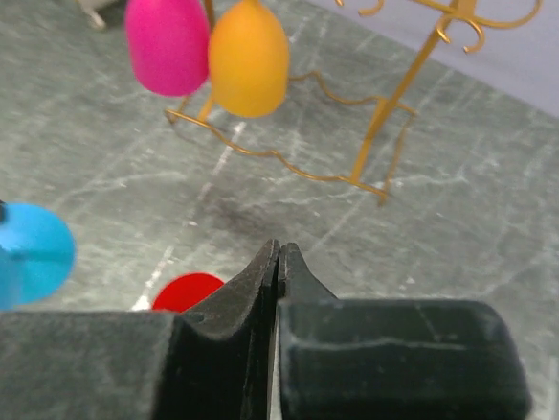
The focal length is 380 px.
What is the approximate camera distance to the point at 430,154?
1.962 feet

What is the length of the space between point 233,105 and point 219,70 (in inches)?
1.56

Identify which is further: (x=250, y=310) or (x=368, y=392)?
(x=250, y=310)

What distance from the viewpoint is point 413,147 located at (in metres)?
0.599

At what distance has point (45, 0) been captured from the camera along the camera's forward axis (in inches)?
24.39

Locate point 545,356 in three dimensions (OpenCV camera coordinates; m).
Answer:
(0.381, 0.210, 0.522)

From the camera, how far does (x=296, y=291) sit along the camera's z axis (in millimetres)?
92

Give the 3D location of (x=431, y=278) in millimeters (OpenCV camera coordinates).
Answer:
(222, 100, 541)

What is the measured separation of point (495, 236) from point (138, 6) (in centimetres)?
56.1

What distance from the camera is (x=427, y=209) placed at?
0.571m

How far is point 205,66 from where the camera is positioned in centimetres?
37.9

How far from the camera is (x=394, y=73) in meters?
0.637

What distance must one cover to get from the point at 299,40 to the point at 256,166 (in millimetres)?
246

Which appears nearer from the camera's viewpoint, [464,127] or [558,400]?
[558,400]

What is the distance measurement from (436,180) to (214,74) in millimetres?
391

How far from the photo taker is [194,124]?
1.902 ft

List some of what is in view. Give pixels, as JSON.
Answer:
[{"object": "pink glass", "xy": [167, 33]}, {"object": "golden wire wine glass rack", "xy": [394, 109]}, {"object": "orange glass", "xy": [249, 61]}]

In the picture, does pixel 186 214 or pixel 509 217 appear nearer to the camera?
pixel 186 214
